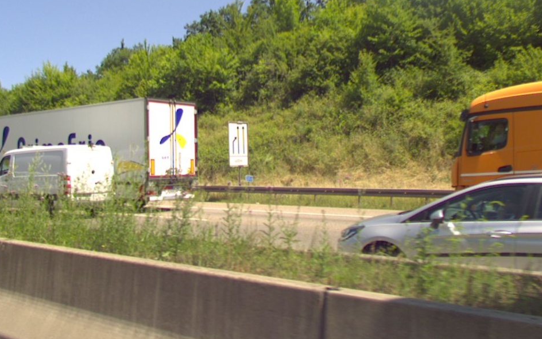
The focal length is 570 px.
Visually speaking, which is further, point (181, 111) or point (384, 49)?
point (384, 49)

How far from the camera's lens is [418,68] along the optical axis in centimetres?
3379

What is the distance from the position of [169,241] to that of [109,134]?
9.46m

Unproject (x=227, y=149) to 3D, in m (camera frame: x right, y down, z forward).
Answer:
(-1.98, -0.88, 25.67)

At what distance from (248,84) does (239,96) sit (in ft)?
5.58

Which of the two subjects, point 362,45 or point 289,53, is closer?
point 362,45

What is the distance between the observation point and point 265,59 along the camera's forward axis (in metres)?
40.7

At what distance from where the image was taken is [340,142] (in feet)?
101

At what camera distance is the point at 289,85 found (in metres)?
37.8

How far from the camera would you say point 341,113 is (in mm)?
31568

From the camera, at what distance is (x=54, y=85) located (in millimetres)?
55761

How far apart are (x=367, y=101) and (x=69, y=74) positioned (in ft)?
124

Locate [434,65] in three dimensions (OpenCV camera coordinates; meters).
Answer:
(9.32, -5.81, 34.03)

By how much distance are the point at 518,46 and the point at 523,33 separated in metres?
0.79

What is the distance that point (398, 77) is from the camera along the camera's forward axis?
33.5 meters

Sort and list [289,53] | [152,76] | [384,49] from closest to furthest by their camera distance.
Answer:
[384,49], [289,53], [152,76]

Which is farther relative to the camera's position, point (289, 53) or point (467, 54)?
point (289, 53)

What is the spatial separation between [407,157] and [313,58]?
1235cm

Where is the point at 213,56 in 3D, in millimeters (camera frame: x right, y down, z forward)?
(-4376, -8290, 42692)

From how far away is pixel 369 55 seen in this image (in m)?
35.1

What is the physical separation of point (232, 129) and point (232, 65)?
16299 millimetres

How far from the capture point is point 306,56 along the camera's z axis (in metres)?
40.3

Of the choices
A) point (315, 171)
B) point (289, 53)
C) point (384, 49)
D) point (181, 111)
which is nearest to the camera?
point (181, 111)
